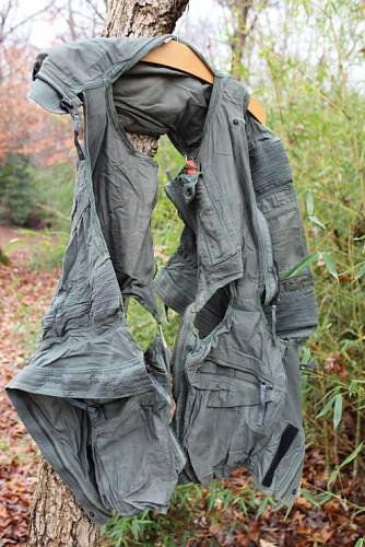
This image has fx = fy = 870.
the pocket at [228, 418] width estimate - 13cm
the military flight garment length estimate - 63cm
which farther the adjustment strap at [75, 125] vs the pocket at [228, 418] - the pocket
